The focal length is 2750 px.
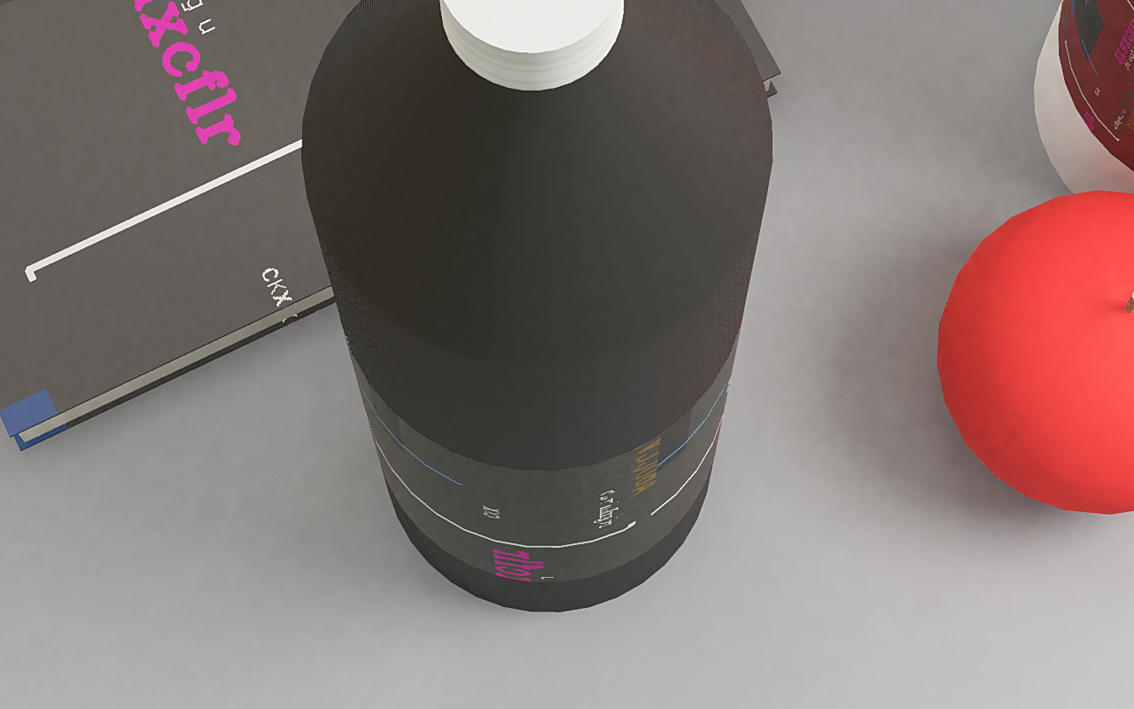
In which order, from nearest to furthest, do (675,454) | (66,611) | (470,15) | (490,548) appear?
(470,15), (675,454), (490,548), (66,611)

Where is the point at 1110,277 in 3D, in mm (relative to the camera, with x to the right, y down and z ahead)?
(132, -19, 669)

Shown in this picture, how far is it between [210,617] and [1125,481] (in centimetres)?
23.9

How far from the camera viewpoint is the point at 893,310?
2.445ft

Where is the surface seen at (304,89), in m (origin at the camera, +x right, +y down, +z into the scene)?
(-0.071, -0.072, 0.747)

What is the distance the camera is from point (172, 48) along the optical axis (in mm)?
751

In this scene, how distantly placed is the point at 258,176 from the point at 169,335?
5.0cm

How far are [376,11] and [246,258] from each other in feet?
0.796

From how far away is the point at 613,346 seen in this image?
49.8 cm

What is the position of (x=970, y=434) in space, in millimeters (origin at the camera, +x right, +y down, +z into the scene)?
(102, 20, 693)

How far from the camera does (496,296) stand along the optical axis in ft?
1.597

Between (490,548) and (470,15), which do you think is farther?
(490,548)

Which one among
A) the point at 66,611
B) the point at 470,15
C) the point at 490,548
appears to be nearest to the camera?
the point at 470,15

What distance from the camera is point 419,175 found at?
1.561 feet

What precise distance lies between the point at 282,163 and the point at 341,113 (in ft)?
0.816

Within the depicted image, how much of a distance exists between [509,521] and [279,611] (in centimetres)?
12.2

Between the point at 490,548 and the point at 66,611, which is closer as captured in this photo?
the point at 490,548

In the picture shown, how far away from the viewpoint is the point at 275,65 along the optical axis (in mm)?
749

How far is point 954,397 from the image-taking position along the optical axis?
69.3 centimetres

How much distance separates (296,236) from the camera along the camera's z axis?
73.5 cm

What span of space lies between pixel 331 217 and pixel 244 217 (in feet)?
0.787

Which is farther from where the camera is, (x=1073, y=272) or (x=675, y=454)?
(x=1073, y=272)

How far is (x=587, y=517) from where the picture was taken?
62.0 centimetres
